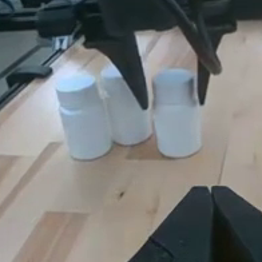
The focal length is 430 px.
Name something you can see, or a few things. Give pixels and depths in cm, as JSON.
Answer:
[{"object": "bottle", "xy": [177, 114], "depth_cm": 36.2}]

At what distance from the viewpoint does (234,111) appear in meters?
0.441

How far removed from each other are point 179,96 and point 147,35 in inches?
14.31

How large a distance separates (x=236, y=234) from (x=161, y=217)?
0.249m

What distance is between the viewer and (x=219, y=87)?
0.496 meters

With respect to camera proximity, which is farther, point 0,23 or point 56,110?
point 0,23

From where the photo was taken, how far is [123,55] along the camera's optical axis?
1.112ft

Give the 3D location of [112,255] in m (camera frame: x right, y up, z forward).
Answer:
(-0.012, -0.085, 0.298)

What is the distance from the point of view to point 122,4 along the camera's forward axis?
0.841ft

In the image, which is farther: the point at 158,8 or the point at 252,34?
the point at 252,34

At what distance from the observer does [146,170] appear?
1.235 feet

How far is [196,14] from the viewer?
306 millimetres

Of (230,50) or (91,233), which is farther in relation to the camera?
(230,50)

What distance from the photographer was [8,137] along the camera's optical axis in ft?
1.540

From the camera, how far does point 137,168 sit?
0.381 m

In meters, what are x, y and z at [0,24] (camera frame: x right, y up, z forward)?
(-0.244, 0.201, 0.842)

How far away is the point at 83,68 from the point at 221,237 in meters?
0.545

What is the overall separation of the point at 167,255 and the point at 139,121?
33.7cm
